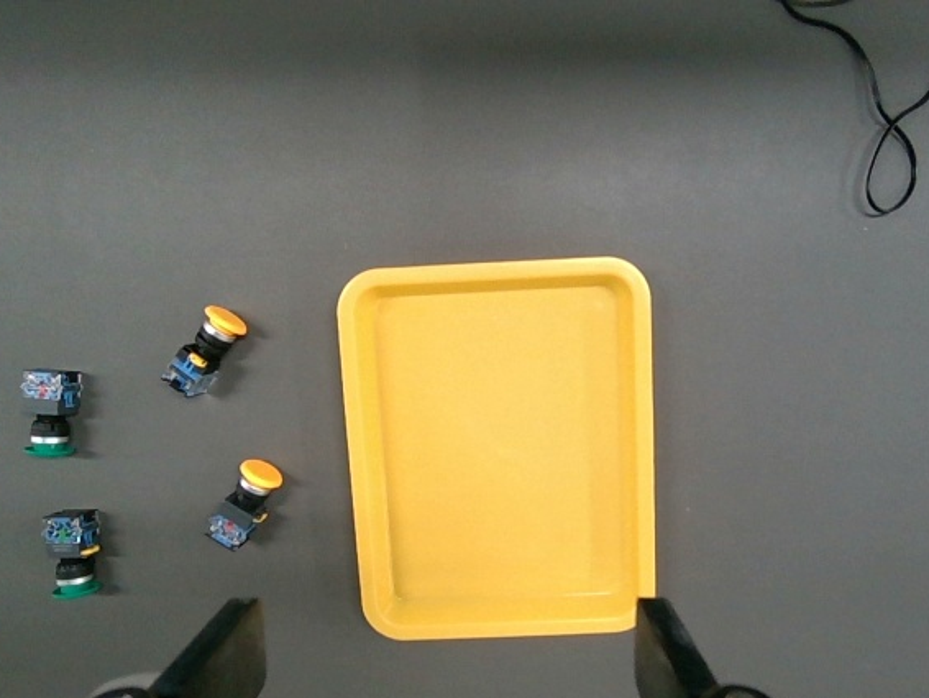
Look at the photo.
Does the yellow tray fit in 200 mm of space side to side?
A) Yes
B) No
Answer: B
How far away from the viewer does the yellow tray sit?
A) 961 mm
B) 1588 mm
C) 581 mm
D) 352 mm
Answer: C
